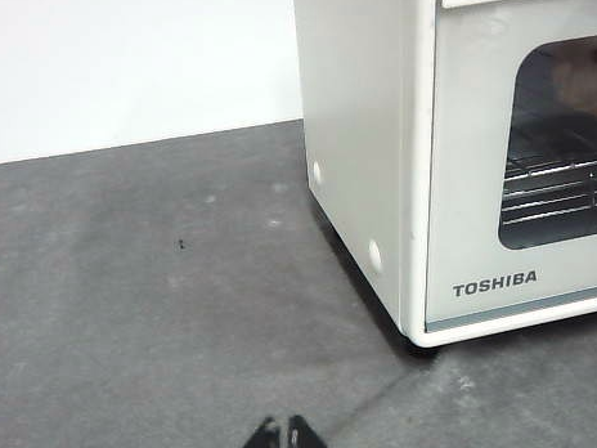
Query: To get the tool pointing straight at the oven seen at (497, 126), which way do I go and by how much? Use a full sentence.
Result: To aim the arm at the oven seen at (497, 126), jog it 83 millimetres right and 53 millimetres up.
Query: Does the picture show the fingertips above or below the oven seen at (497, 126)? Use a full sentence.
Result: The fingertips appear below the oven seen at (497, 126) in the picture.
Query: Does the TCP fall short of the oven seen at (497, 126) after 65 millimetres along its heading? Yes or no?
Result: Yes.
